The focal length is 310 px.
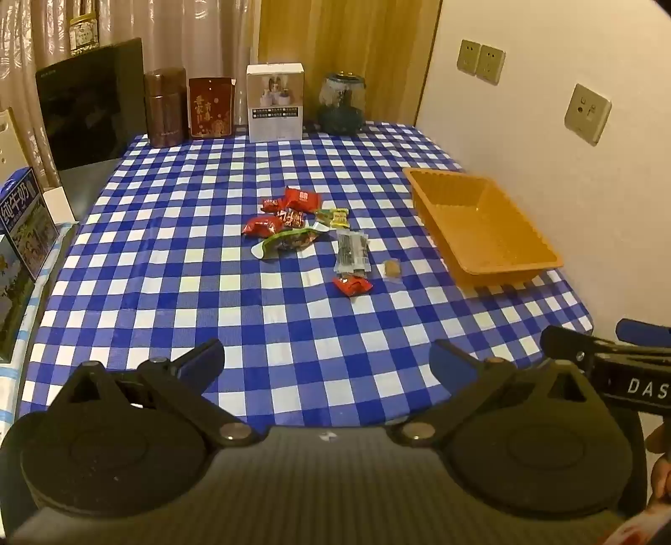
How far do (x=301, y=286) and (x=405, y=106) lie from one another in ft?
2.458

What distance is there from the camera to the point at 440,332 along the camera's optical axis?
367mm

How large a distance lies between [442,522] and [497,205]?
617mm

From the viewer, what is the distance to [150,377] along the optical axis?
0.077 meters

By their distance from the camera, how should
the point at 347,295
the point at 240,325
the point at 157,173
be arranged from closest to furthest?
the point at 240,325 → the point at 347,295 → the point at 157,173

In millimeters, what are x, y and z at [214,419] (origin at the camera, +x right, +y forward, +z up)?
(-26, 63, -36)

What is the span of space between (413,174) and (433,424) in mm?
537

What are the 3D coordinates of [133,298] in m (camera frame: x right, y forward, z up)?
(-0.251, 0.350, -0.045)

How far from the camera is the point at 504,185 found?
0.604m

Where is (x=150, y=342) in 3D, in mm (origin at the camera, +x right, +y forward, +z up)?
(-202, 311, -90)

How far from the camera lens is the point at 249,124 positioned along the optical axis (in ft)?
2.230

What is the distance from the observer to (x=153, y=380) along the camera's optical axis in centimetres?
7.6

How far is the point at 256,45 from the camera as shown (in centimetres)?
64.7

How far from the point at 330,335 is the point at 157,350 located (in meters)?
0.199

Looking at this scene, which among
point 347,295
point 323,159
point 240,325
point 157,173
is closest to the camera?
point 240,325

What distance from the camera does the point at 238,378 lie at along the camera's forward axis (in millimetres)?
302

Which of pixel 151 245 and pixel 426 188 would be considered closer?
pixel 151 245

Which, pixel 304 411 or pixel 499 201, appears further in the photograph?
pixel 499 201

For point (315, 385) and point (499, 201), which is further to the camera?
point (499, 201)

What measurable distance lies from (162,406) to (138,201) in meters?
0.547

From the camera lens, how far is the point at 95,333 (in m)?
0.302

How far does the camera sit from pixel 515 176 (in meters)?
0.568

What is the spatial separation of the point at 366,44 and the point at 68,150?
99.7 centimetres
